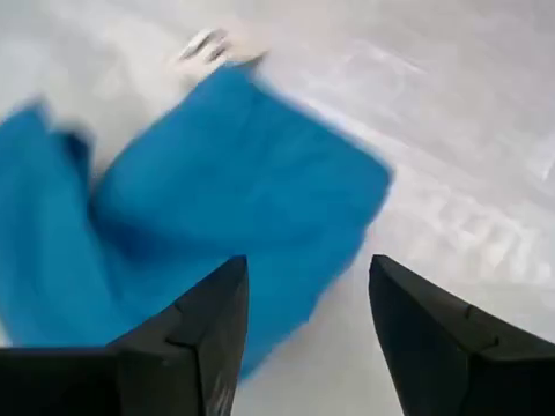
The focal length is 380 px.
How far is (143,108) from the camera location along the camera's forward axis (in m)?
0.24

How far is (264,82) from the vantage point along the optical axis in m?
0.23

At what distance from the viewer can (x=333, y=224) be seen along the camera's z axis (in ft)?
0.65

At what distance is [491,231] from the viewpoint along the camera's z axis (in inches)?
7.81

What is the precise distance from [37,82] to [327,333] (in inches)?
9.96

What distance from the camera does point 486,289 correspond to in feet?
0.64

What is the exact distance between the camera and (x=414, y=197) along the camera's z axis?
0.21m

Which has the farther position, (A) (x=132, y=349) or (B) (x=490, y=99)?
(B) (x=490, y=99)

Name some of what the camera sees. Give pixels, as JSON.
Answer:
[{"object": "blue cloth", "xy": [167, 220]}]

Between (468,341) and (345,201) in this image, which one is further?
(345,201)

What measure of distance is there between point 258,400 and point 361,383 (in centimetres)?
5.5

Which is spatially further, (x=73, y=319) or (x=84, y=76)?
(x=84, y=76)

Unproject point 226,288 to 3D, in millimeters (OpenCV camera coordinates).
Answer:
(-11, 17, 80)

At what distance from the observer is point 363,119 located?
0.22m

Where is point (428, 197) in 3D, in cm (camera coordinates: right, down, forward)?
(8.3, -0.6, 20.6)

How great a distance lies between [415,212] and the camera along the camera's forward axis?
0.676 ft

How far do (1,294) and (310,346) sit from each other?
0.486 feet

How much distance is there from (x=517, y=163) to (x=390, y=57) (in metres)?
0.09
